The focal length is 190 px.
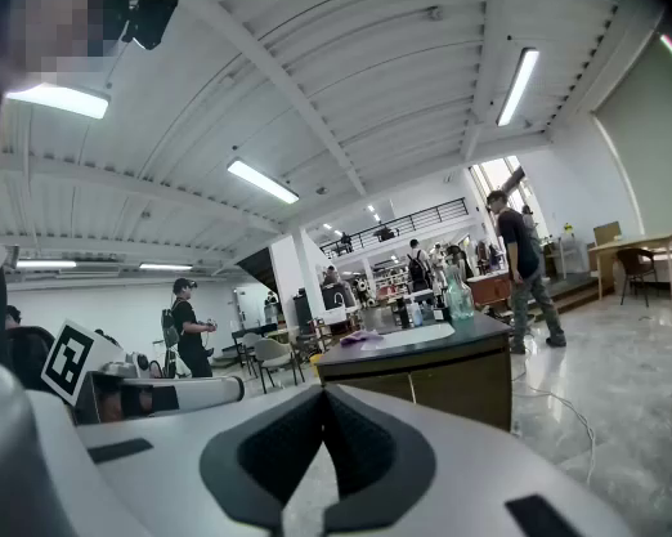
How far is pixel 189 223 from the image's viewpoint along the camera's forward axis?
2821 millimetres

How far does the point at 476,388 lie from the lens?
567mm

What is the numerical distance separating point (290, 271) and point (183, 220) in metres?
2.555

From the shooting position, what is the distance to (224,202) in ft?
8.916

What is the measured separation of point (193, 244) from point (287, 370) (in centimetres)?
324.4

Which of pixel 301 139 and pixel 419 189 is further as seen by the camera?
pixel 419 189

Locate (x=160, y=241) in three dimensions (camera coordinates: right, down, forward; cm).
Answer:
(-330.6, -59.7, 288.7)

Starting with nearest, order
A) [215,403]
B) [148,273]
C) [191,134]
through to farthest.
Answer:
[215,403] < [191,134] < [148,273]

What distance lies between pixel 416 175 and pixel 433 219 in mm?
2868

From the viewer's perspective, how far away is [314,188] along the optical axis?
3167 mm

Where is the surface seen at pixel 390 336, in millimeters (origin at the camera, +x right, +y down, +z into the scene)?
(296, 360, 979)

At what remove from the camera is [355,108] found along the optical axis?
1.815 metres

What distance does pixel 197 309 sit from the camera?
4213mm

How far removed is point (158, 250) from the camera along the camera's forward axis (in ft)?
9.731

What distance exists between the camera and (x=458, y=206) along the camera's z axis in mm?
5243

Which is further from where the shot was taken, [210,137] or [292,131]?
[292,131]

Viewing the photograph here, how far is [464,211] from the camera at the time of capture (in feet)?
16.977

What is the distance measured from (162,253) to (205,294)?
1.776m

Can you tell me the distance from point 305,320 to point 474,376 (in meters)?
3.886

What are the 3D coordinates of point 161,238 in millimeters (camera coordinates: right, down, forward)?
(-3209, -631, 2834)

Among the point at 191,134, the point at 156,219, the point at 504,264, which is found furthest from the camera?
the point at 504,264

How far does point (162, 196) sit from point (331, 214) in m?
2.769

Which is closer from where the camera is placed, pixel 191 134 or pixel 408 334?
pixel 408 334
